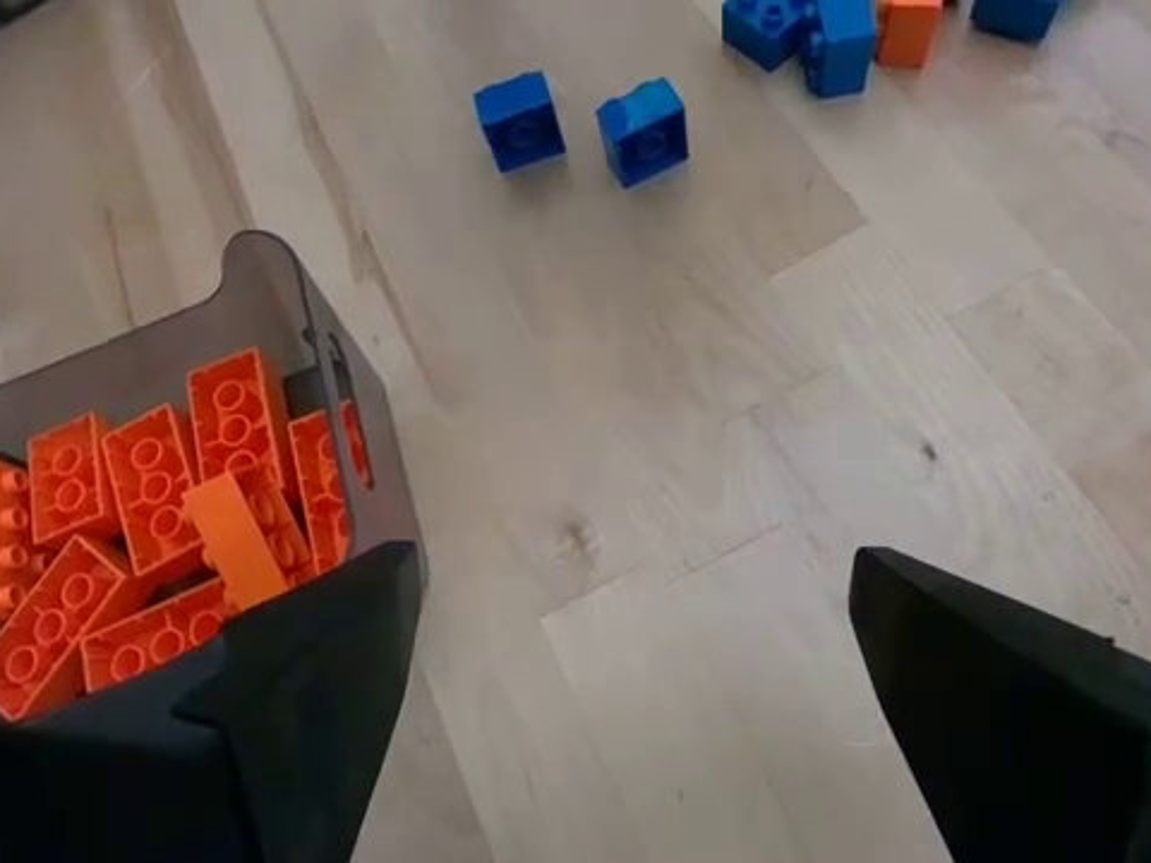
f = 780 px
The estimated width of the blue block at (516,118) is 3.0cm.
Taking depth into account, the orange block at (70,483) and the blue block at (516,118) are 23.6cm apart.
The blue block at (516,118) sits 33.1cm from the camera.
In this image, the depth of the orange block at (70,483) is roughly 30.9cm.
